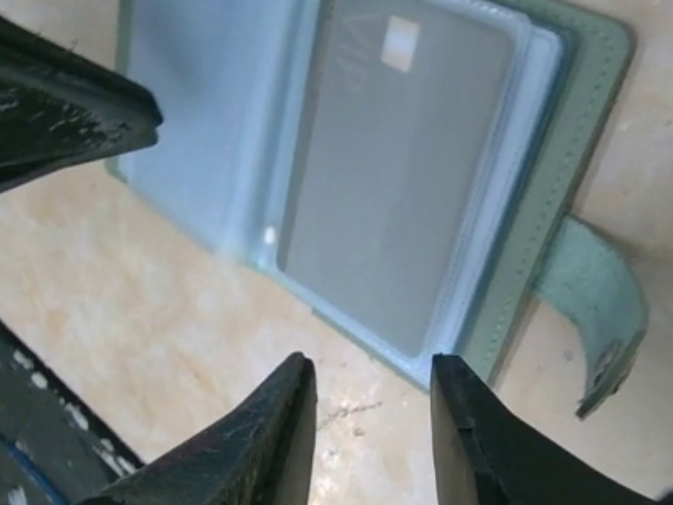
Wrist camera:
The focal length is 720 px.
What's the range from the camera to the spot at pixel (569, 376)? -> 6.6 in
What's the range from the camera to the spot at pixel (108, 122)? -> 7.9 in
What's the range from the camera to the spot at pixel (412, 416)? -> 8.0 in
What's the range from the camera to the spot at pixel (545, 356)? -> 6.7 in
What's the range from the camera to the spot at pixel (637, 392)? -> 6.2 in
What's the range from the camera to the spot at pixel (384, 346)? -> 7.6 in
